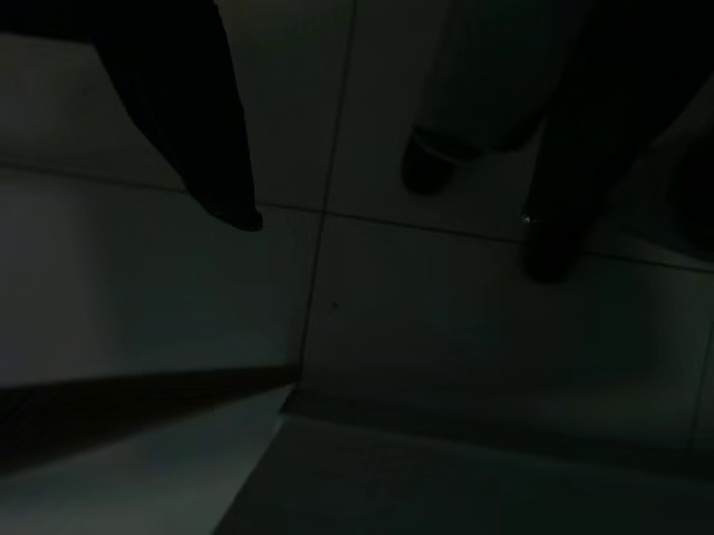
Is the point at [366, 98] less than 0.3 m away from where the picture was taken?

nope

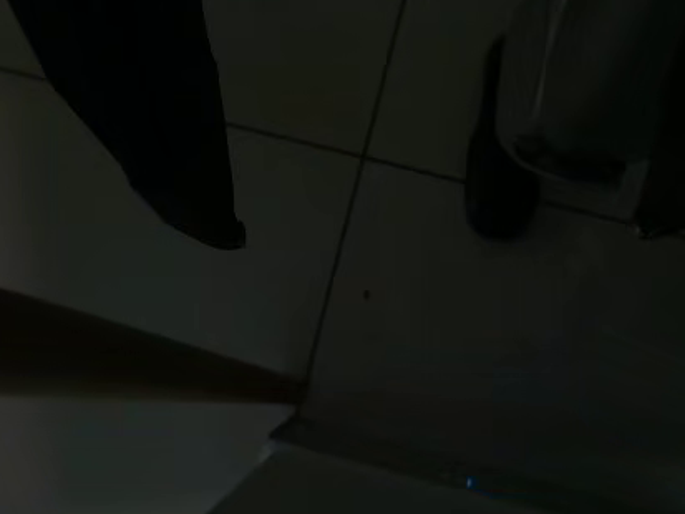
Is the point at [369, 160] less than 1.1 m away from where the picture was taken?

yep

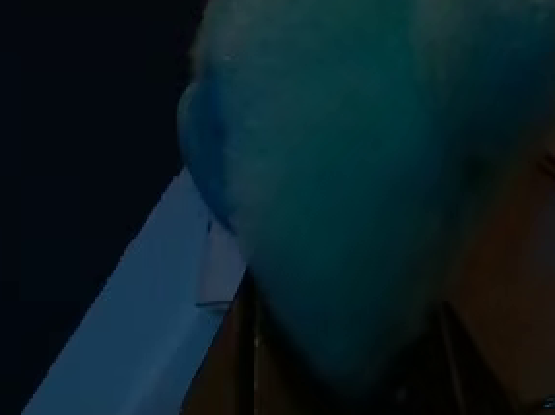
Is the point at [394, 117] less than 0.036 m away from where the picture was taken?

nope

